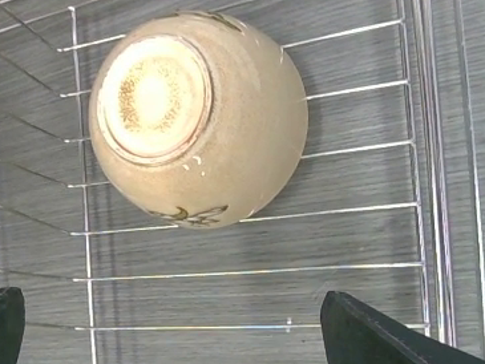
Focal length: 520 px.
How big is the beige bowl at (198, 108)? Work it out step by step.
Real size: about 10.6 cm
Edges: (101, 70), (295, 167)
Size in pixels = sqrt((295 - 101)^2 + (167 - 70)^2) = 217 px
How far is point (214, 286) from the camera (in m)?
0.320
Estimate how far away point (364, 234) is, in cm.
28.1
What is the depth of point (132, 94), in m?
0.242
